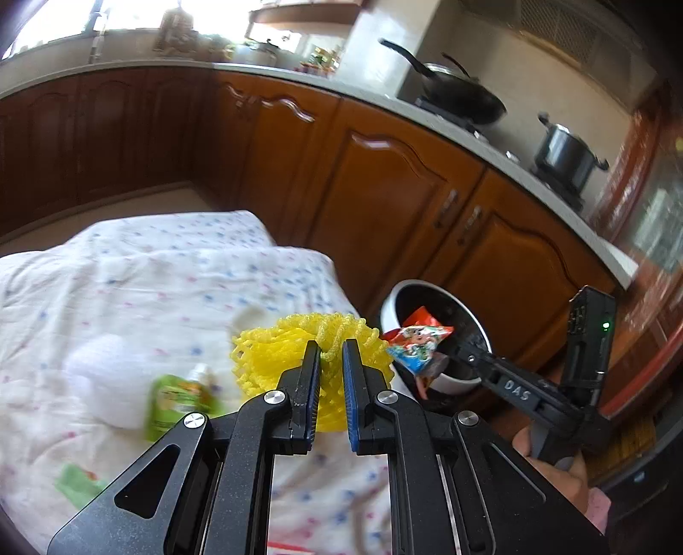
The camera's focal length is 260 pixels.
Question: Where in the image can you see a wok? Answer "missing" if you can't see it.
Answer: [461, 98]

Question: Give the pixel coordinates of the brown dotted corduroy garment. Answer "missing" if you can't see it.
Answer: missing

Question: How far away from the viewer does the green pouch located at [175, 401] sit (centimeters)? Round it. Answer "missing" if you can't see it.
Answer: 17

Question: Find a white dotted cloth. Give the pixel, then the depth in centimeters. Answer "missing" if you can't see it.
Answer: [149, 278], 27 centimetres

